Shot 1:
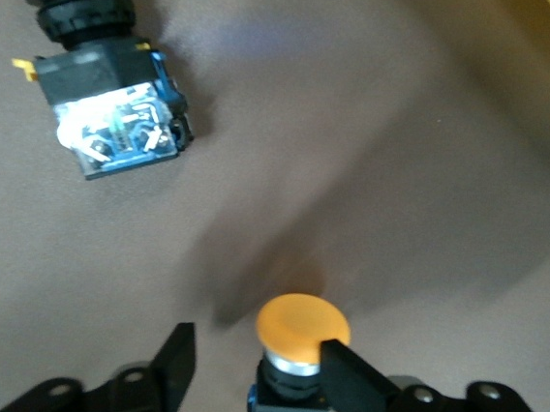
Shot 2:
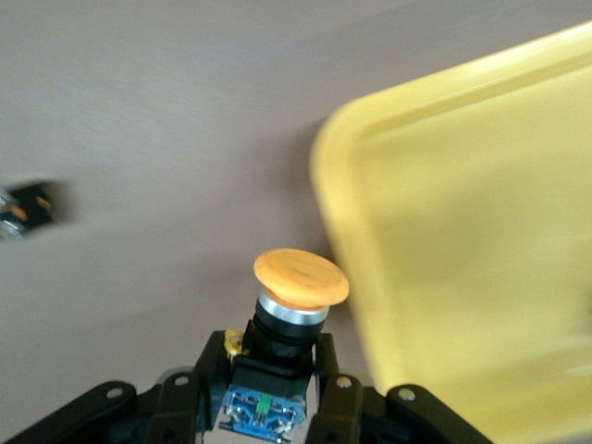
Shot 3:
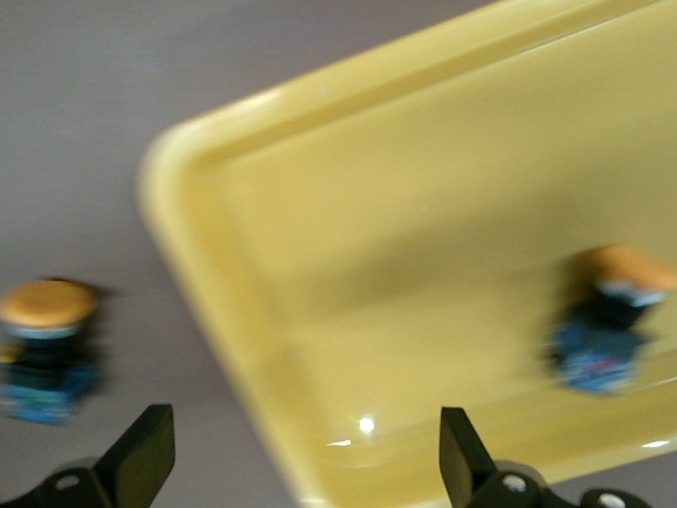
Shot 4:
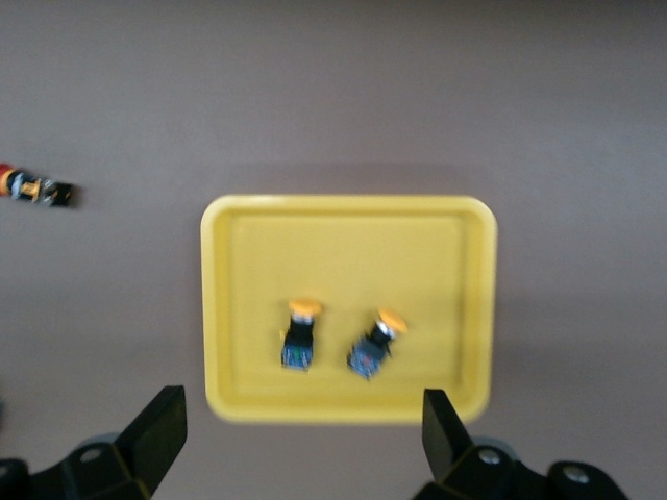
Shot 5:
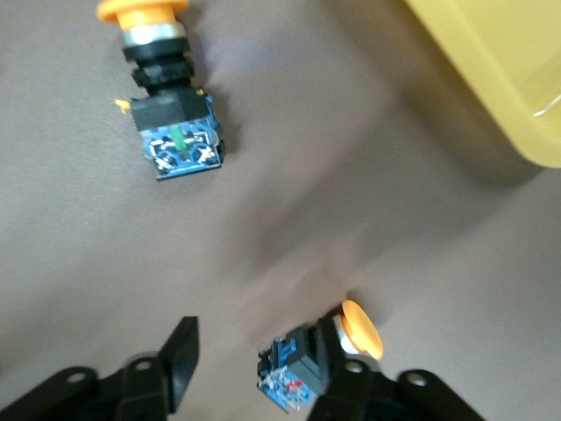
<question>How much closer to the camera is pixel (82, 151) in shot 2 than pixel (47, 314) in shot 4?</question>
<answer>27.2 cm</answer>
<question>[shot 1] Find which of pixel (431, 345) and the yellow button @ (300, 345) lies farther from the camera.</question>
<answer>Pixel (431, 345)</answer>
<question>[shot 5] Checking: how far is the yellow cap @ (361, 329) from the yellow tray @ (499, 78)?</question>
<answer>15.1 cm</answer>
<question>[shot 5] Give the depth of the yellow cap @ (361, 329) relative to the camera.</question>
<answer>20.4 cm</answer>
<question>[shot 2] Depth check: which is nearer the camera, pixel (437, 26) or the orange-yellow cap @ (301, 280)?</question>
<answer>The orange-yellow cap @ (301, 280)</answer>
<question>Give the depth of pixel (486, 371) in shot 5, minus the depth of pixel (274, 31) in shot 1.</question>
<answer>11.6 cm</answer>
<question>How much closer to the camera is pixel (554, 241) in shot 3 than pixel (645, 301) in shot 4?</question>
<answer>23.9 cm</answer>
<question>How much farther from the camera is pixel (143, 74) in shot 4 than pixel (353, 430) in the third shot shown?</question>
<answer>17.2 cm</answer>
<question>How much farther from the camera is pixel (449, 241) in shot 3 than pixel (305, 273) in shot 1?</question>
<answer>8.2 cm</answer>
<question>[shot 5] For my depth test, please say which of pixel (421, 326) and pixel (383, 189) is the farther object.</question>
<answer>Pixel (421, 326)</answer>
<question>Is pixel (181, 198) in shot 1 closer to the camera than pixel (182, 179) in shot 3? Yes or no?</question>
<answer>Yes</answer>
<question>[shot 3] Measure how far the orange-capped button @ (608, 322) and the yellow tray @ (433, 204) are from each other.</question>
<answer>11.0 cm</answer>
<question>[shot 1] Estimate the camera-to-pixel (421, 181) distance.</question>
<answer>15.4 cm</answer>
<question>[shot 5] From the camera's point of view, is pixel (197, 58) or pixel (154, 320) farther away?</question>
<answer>Pixel (154, 320)</answer>
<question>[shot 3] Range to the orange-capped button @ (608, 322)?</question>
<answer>23.3 cm</answer>
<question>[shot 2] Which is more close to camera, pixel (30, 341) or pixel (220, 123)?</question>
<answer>Pixel (220, 123)</answer>
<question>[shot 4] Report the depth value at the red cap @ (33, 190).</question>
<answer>45.4 cm</answer>
